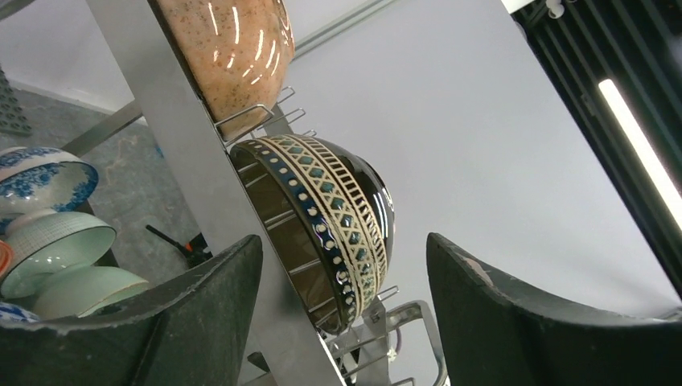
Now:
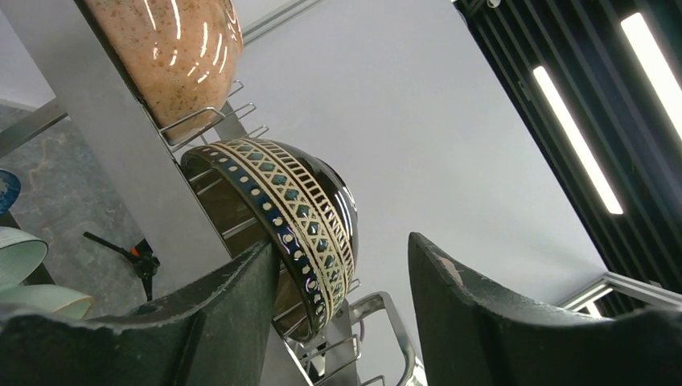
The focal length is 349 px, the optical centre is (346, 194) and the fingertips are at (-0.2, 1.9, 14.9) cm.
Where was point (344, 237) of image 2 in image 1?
[377, 233]
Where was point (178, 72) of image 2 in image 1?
[234, 72]
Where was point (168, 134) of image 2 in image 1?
[222, 129]
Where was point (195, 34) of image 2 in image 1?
[250, 38]
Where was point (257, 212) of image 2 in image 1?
[293, 202]
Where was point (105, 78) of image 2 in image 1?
[172, 76]
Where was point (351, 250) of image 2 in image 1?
[385, 247]
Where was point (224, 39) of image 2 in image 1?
[277, 44]
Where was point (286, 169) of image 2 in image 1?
[324, 163]
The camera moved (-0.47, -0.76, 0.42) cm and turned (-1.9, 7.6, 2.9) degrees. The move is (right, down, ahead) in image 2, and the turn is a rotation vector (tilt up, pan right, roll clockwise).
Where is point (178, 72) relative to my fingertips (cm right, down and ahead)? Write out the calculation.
Same point in image 1: (234, 72)
Lens distortion: small
With the camera's turn undone = (234, 72) rotated by (1.9, -7.6, -2.9) degrees = (172, 59)
Parallax in y = 59 - 72 = -13 px
Pixels from centre = 59 - 194 = -135 px
Depth = (focal length · move down - pixels from centre · move ahead) / parallax = (349 · (-0.76) - (-135) · 0.42) / (-13) = (-265.24 - (-56.7)) / (-13) = -208.54 / (-13) = 16.0 cm
Right of the camera = (x - centre x) · depth / focal length = (178 - 346) · 16.0 / 349 = -7.7 cm
Down from the camera = (y - centre y) · depth / focal length = (72 - 194) · 16.0 / 349 = -5.6 cm
From the fingertips = (right, down, depth) - fingertips = (-7.7, -5.6, 16.0) - (-0.2, 1.9, 14.9) = (-7.5, -7.5, 1.1) cm
Is that point where the fingertips would close? no
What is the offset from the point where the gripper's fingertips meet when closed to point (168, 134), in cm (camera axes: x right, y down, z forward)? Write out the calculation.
Same point in image 1: (222, 129)
Lens distortion: small
With the camera's turn undone = (222, 129) rotated by (1.9, -7.6, -2.9) degrees = (162, 121)
Parallax in y = 121 - 134 = -13 px
Pixels from centre = 121 - 194 = -73 px
Depth = (focal length · move down - pixels from centre · move ahead) / parallax = (349 · (-0.76) - (-73) · 0.42) / (-13) = (-265.24 - (-30.66)) / (-13) = -234.58 / (-13) = 18.0 cm
Right of the camera = (x - centre x) · depth / focal length = (168 - 346) · 18.0 / 349 = -9.2 cm
Down from the camera = (y - centre y) · depth / focal length = (134 - 194) · 18.0 / 349 = -3.1 cm
From the fingertips = (right, down, depth) - fingertips = (-9.2, -3.1, 18.0) - (-0.2, 1.9, 14.9) = (-9.0, -5.0, 3.1) cm
Is that point where the fingertips would close? no
